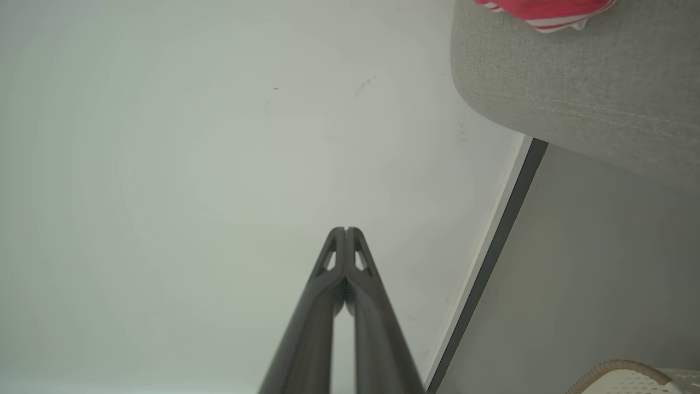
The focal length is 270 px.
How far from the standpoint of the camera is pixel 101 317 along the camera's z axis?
72.4 cm

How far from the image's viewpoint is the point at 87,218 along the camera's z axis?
1.930 feet

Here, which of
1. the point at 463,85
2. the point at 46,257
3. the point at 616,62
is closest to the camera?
the point at 616,62

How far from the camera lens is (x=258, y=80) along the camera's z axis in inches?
19.22

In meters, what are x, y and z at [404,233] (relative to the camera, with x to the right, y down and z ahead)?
(0.140, 0.038, 0.656)

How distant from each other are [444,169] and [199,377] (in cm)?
100.1

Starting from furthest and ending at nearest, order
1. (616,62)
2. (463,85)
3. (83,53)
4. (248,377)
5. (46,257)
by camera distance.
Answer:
(248,377)
(46,257)
(83,53)
(463,85)
(616,62)

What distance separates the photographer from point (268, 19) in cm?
44.5

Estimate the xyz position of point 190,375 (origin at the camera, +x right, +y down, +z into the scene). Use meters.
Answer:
(-0.521, 0.521, 0.870)

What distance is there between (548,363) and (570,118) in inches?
22.49

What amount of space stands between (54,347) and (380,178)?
1.085 metres

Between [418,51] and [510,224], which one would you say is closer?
[418,51]

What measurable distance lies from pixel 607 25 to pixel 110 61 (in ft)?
2.212

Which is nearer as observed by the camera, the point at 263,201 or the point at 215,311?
the point at 263,201

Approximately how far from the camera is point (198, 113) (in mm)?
508

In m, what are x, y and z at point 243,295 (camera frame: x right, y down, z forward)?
(-0.284, 0.211, 0.726)

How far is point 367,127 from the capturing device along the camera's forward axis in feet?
1.758

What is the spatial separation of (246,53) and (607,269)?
2.410 ft

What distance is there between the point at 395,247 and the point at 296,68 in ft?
1.473

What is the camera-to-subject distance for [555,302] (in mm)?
538

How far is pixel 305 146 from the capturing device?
1.799ft

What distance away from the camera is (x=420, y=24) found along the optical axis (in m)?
0.458

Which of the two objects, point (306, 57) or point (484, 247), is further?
point (484, 247)
